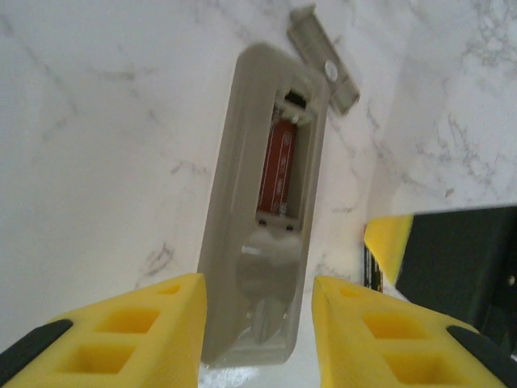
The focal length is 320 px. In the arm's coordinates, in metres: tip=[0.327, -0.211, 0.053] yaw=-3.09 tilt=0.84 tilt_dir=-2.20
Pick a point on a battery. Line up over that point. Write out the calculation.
Battery: pixel (273, 193)
Spot straight below the gripper: (224, 279)
Offset right in the picture ~ 0.028 m
Offset up in the picture ~ 0.034 m
Picture right, in the arm's axes = (cos(yaw), sin(yaw)) = (cos(-3.09), sin(-3.09)) = (-0.999, -0.052)
Picture up, in the arm's axes = (-sin(yaw), cos(yaw)) = (0.052, -0.999)
Move = offset right * picture right + offset up * picture up = 0.028 * (-0.999, -0.052) + 0.034 * (0.052, -0.999) = (-0.026, -0.035) m
New position = tip + move = (0.327, -0.211) + (-0.026, -0.035) = (0.301, -0.246) m
Distance to move = sqrt((-0.026)**2 + (-0.035)**2) = 0.044 m
Lined up before moving (within 0.02 m)? 0.044 >= 0.02, so no
